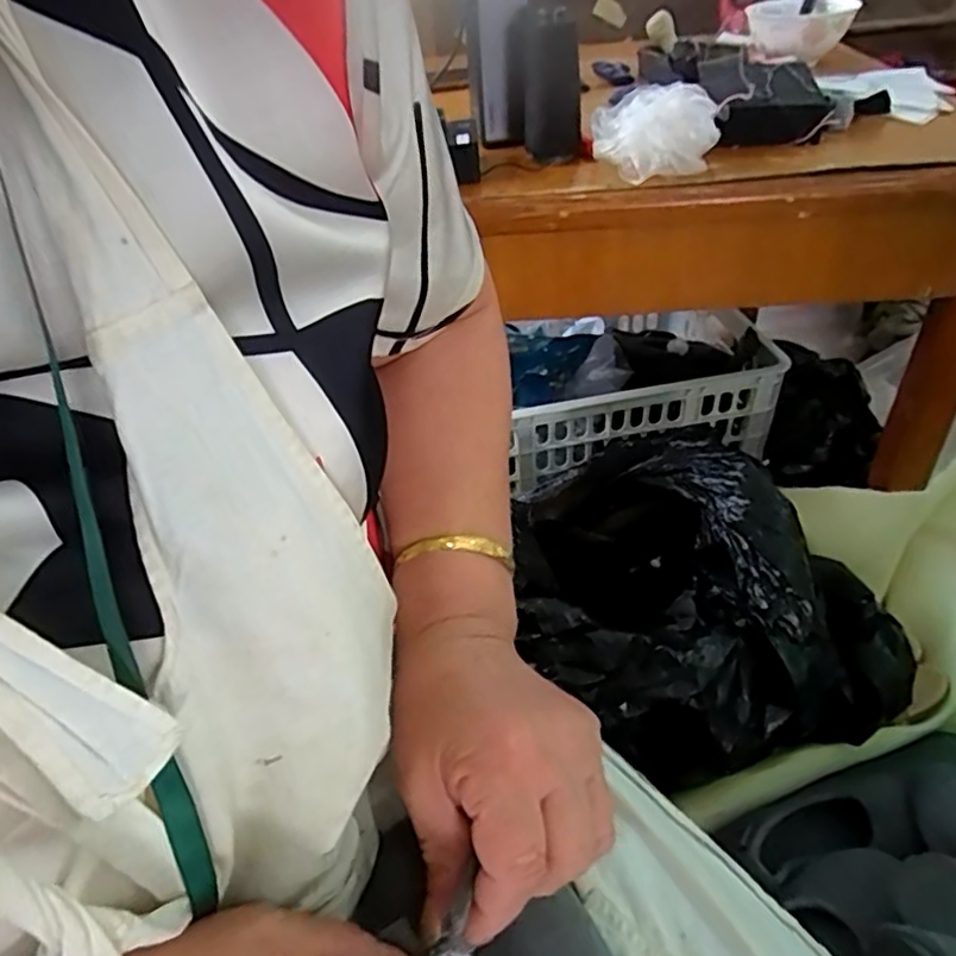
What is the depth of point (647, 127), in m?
0.54
